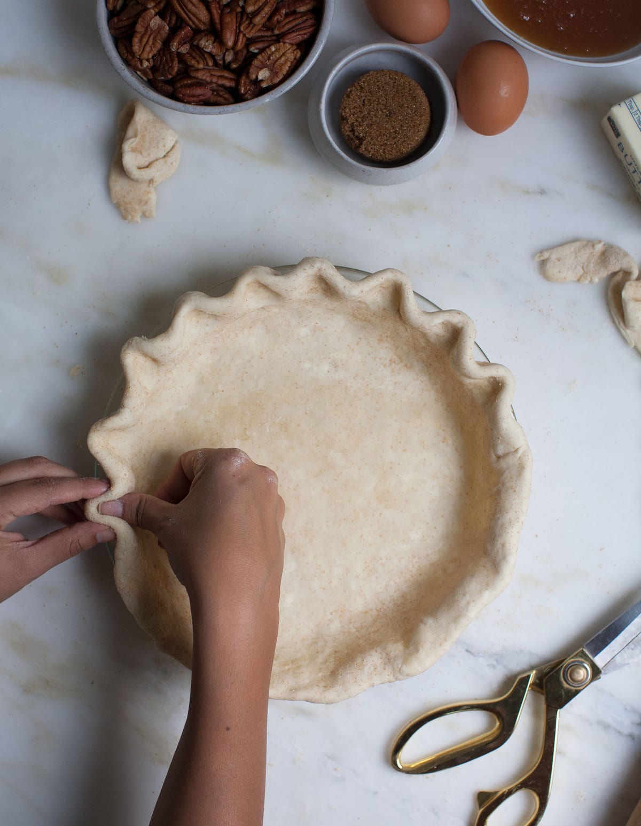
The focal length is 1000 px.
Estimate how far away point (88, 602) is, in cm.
61.1
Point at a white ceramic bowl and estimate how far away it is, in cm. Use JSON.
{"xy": [345, 79], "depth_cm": 58.9}
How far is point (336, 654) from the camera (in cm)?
57.1
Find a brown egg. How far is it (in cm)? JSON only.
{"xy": [491, 87], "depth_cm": 56.7}
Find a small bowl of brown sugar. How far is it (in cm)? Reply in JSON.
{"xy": [382, 113], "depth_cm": 57.5}
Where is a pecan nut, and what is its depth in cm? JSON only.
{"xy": [273, 63], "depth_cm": 56.0}
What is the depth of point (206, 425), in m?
0.57
